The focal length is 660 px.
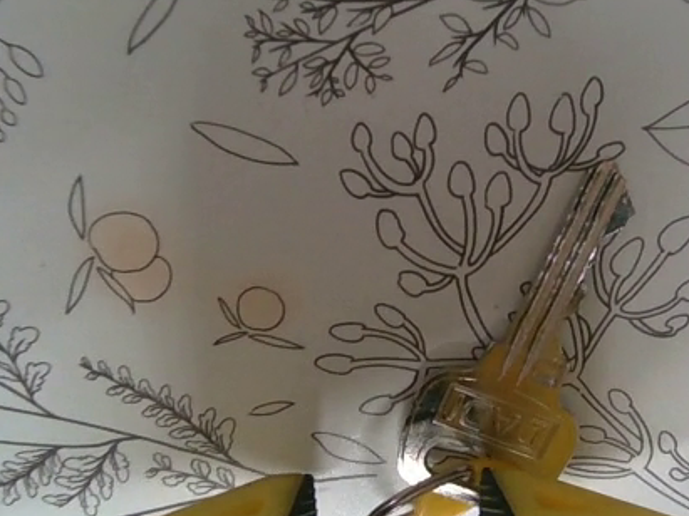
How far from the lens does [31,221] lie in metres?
0.091

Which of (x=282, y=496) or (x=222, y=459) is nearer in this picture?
(x=282, y=496)

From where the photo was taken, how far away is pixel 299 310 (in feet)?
0.303

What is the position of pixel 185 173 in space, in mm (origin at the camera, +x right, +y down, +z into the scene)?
(-21, -11, 87)

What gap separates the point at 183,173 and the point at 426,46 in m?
0.035

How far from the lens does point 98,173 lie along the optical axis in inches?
3.47

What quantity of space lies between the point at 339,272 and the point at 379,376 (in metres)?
0.017

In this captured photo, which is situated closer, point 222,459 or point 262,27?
point 262,27

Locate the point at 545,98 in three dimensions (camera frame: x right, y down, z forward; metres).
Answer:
(0.025, -0.020, 0.081)

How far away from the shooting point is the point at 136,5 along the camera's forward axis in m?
0.081

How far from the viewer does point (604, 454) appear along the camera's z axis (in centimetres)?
9.7

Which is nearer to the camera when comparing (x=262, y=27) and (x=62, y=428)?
(x=262, y=27)

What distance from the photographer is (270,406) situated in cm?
9.8

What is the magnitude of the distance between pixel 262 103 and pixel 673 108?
2.05 inches

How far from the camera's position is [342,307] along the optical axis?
0.092 meters

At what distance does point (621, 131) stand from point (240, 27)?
5.0 cm

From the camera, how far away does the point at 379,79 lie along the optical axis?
3.21 inches

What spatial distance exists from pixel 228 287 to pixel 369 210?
2.2 centimetres

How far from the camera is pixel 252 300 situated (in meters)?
0.092

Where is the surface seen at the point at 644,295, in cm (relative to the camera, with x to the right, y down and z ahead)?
(4.2, 0.5, 8.8)
